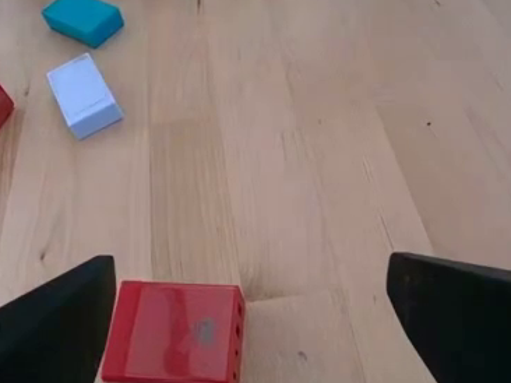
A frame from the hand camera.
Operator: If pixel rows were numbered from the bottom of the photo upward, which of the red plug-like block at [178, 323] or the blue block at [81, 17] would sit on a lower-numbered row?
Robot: the red plug-like block
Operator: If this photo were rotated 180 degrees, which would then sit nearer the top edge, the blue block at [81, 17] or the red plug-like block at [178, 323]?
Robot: the red plug-like block
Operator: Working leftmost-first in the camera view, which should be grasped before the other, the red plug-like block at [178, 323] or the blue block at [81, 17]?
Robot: the blue block
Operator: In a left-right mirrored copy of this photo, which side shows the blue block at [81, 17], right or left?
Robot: right
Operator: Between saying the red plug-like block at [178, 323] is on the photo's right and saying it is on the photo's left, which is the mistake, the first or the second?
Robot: the first
